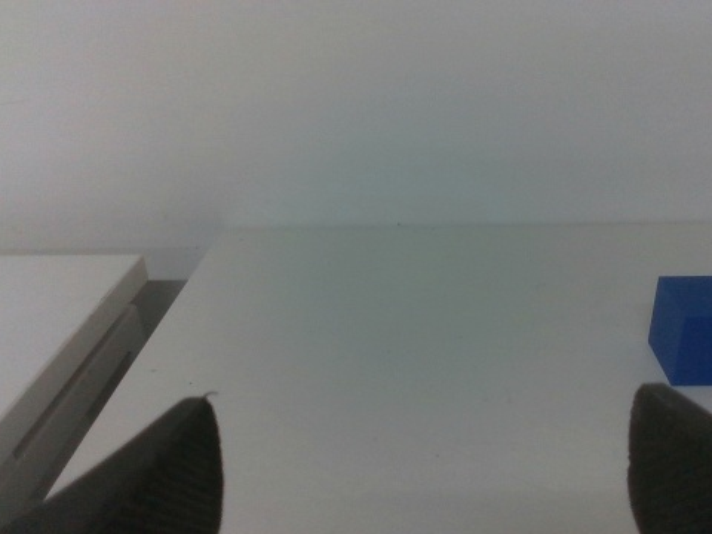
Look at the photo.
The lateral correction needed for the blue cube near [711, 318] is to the right.
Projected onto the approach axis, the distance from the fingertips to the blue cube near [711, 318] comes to 25.3 cm.
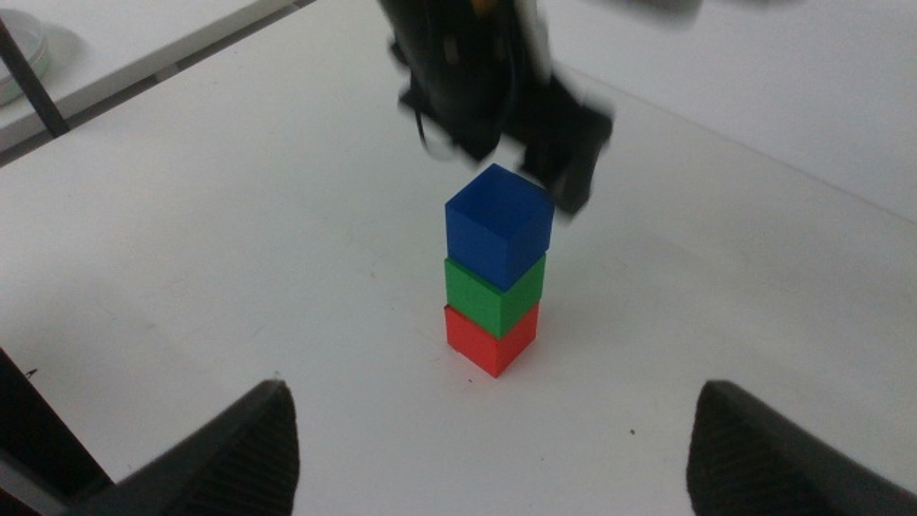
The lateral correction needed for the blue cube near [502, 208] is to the right.
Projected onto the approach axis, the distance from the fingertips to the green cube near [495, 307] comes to 28.8 cm.
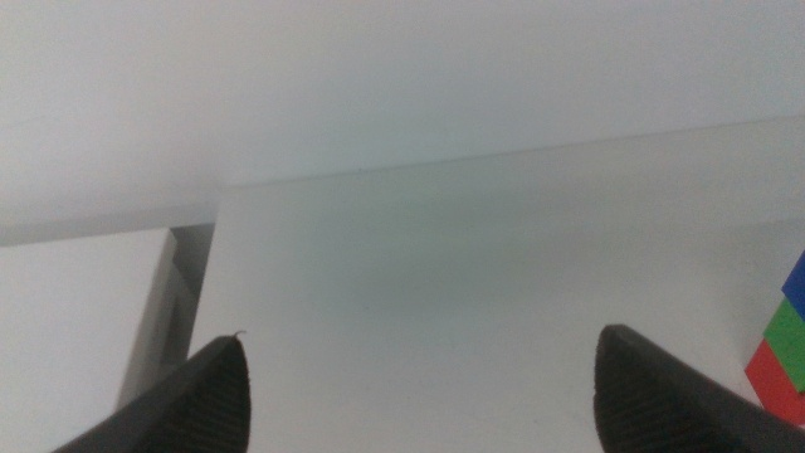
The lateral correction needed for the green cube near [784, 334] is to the right.
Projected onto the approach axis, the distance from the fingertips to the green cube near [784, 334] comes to 25.5 cm.
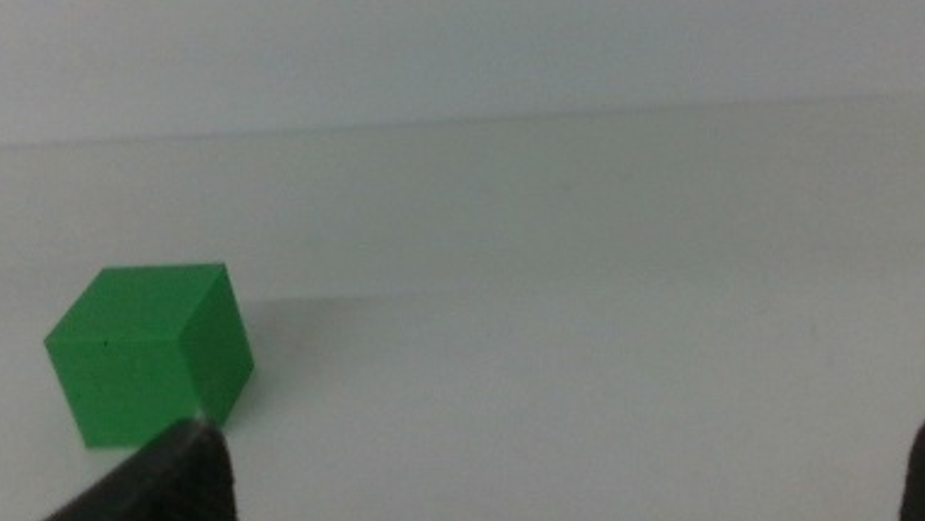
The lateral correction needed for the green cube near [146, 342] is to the left.
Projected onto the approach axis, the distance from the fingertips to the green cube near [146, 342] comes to 24.0 cm.
